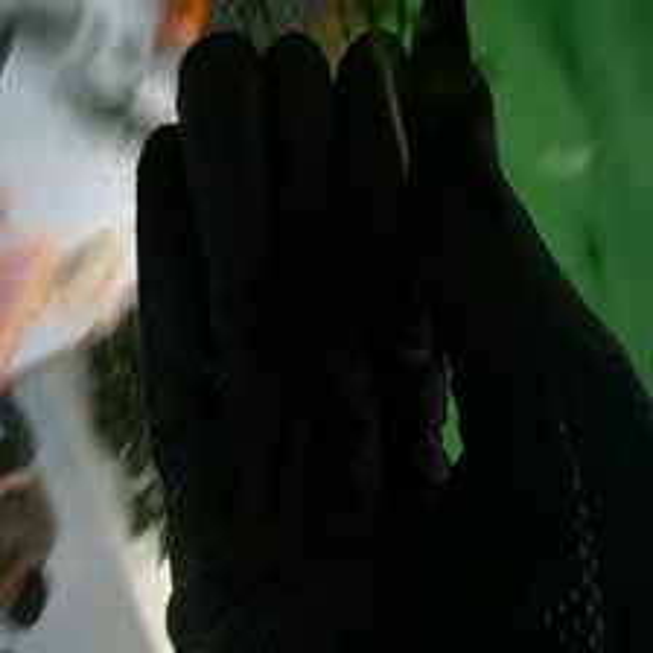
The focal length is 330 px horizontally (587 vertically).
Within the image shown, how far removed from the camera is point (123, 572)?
270.4 centimetres

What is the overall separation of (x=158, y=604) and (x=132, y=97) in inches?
129.39

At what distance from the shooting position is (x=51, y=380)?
8.626 feet

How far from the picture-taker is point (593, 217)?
3.709 ft

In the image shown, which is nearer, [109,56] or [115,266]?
[109,56]

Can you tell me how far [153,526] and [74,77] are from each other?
327.4 cm

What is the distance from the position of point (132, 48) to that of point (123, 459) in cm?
323.9

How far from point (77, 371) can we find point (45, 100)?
10.825 feet

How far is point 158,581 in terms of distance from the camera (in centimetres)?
285.5

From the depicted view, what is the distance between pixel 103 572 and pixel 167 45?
3266 mm

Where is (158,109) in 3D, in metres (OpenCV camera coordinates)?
(-0.114, -0.081, 0.219)

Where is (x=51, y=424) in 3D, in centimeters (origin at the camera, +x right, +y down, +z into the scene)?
(-221.2, 44.6, 259.1)

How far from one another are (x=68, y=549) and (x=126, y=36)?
3.35m

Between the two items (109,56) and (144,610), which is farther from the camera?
(144,610)

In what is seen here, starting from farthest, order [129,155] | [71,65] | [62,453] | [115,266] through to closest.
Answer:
1. [62,453]
2. [115,266]
3. [129,155]
4. [71,65]

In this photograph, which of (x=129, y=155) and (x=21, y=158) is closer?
(x=21, y=158)

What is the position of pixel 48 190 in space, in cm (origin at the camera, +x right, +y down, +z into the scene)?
(-16.9, -4.5, 19.6)

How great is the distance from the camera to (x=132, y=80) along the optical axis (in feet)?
0.61

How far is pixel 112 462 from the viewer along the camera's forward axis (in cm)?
280.9

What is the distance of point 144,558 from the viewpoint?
9.244 feet

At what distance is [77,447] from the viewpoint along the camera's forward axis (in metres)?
2.68

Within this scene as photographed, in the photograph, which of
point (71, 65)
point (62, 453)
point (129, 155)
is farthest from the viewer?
point (62, 453)

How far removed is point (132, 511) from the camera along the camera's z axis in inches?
111.31
